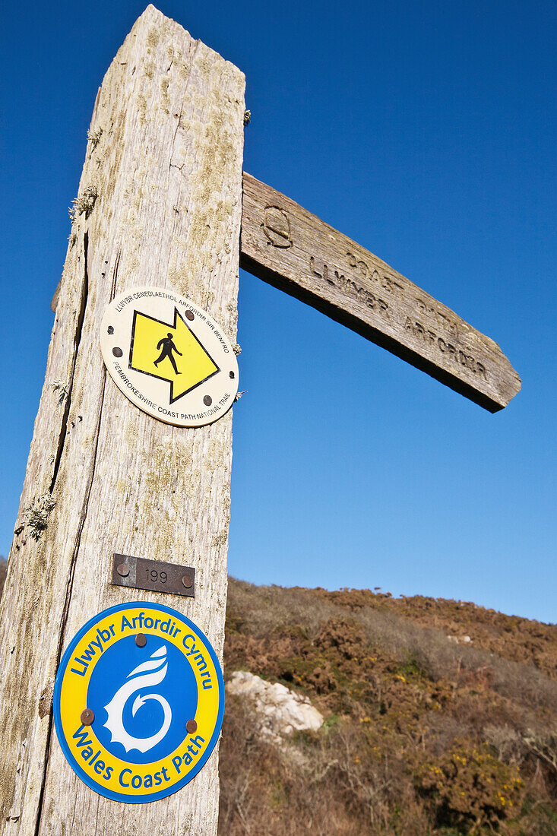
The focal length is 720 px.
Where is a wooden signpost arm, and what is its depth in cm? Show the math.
Pixel: (368, 295)
Edge pixels: (242, 210), (514, 395)
Span in the image = √((514 − 242)² + (395 − 210)²) = 329 px
True span ≈ 27.0 cm
Depth = focal length × true span / span in the image = 720 × 27.0 / 329 = 59.1 cm
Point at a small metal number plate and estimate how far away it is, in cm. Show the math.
Pixel: (153, 575)
Edge pixels: (112, 568), (194, 583)
Span in the image = √((194 − 112)² + (583 − 568)²) = 83 px
True span ≈ 4.4 cm
Depth = focal length × true span / span in the image = 720 × 4.4 / 83 = 38.2 cm
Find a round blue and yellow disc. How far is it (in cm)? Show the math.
Pixel: (139, 702)
Edge pixels: (131, 802), (147, 603)
Span in the image = √((147 − 131)² + (802 − 603)²) = 200 px
True span ≈ 9.8 cm
Depth = focal length × true span / span in the image = 720 × 9.8 / 200 = 35.3 cm
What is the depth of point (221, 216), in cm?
49.5
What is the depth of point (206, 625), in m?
0.39
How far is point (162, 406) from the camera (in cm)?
41.5
